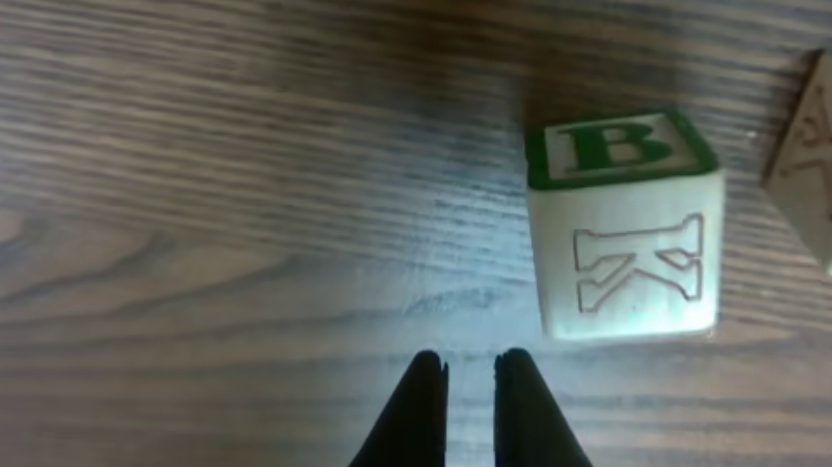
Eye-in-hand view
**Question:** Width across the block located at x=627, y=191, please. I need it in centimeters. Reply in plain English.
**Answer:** I'd estimate 2.8 centimeters.

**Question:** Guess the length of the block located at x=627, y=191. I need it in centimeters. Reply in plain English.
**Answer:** 4.0 centimeters or so.

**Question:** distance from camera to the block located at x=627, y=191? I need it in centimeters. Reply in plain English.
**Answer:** Roughly 8.3 centimeters.

